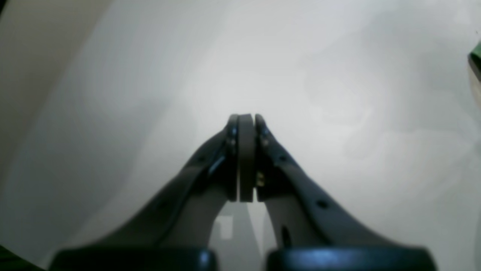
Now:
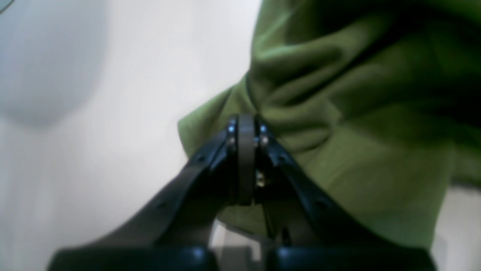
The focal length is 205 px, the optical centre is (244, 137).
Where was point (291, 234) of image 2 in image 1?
on the gripper
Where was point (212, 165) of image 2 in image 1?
on the gripper
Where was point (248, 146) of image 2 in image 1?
moved
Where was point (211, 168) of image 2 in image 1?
on the gripper
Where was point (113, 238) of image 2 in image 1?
on the gripper
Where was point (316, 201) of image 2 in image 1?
on the gripper
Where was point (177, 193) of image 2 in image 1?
on the gripper
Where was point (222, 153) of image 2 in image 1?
on the gripper
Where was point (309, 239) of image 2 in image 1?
on the gripper
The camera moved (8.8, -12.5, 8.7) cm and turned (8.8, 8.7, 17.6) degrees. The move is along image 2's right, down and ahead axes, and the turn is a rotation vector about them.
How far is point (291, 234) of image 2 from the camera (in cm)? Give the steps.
Match in image 1: it moves with the camera, so can't triangulate
Estimated depth ≈ 7.1 cm
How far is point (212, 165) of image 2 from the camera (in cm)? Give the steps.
Match in image 1: it moves with the camera, so can't triangulate
Estimated depth ≈ 8.3 cm
